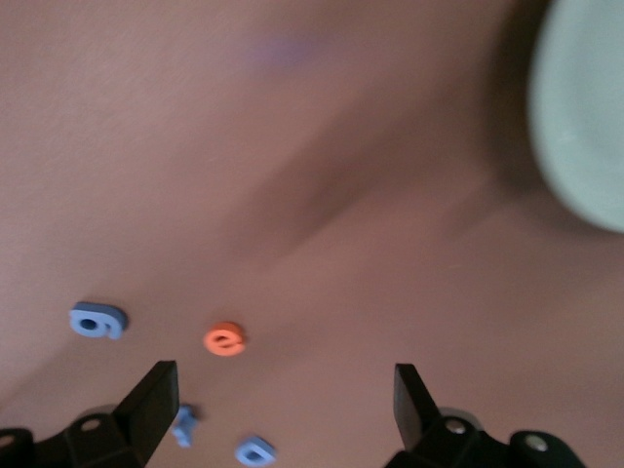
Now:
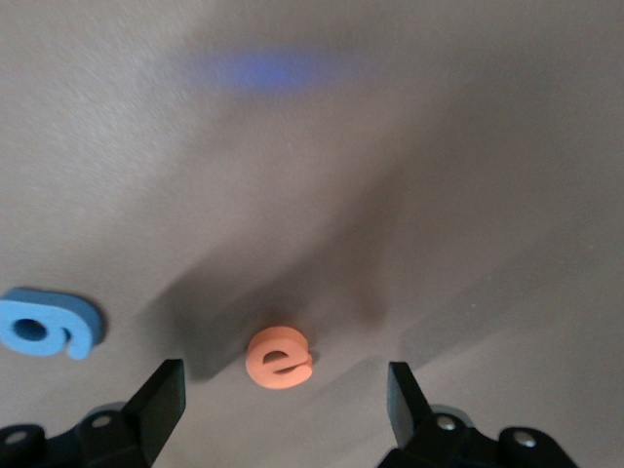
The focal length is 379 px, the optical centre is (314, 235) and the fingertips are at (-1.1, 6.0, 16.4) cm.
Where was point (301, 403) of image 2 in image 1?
[240, 363]
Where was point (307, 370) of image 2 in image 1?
[241, 346]
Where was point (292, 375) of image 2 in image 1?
[231, 349]
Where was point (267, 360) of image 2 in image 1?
[217, 340]
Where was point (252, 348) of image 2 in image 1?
[208, 333]
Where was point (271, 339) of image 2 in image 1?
[219, 330]
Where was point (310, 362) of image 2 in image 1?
[243, 342]
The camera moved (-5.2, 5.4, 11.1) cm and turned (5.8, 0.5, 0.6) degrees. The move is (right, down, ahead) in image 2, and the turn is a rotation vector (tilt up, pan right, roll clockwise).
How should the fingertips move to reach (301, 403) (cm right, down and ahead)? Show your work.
Same point in image 1: (240, 363)
Lens distortion: small
Corrected for the turn = (240, 363) rotated by (-5.8, -0.5, -0.6) degrees = (235, 409)
Disparity in x = 235 - 301 = -66 px
Pixels from centre = 235 - 314 = -79 px
Depth = (focal length × move right - pixels from centre × move ahead) / disparity = (379 × (-5.2) - (-79) × 11.1) / (-66) = (-1970.8 - (-876.9)) / (-66) = -1093.9 / (-66) = 16.6 cm
Right of the camera = (x - centre x) × depth / focal length = (301 - 314) × 16.6 / 379 = -0.6 cm
Down from the camera = (y - centre y) × depth / focal length = (403 - 235) × 16.6 / 379 = 7.4 cm
From the fingertips = (right, down, depth) - fingertips = (-0.6, 7.4, 16.6) - (-1.1, 6.0, 16.4) = (0.5, 1.4, 0.2) cm
Would closing now pinch that exact spot? maybe
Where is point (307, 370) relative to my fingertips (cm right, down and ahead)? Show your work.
Same point in image 1: (241, 346)
Lens distortion: small
Corrected for the turn = (241, 346) rotated by (-5.8, -0.5, -0.6) degrees = (236, 390)
Disparity in x = 236 - 307 = -71 px
Pixels from centre = 236 - 314 = -78 px
Depth = (focal length × move right - pixels from centre × move ahead) / disparity = (379 × (-5.2) - (-78) × 11.1) / (-71) = (-1970.8 - (-865.8)) / (-71) = -1105 / (-71) = 15.6 cm
Right of the camera = (x - centre x) × depth / focal length = (307 - 314) × 15.6 / 379 = -0.3 cm
Down from the camera = (y - centre y) × depth / focal length = (370 - 235) × 15.6 / 379 = 5.6 cm
From the fingertips = (right, down, depth) - fingertips = (-0.3, 5.6, 15.6) - (-1.1, 6.0, 16.4) = (0.8, -0.4, -0.8) cm
Would closing now pinch that exact spot? yes
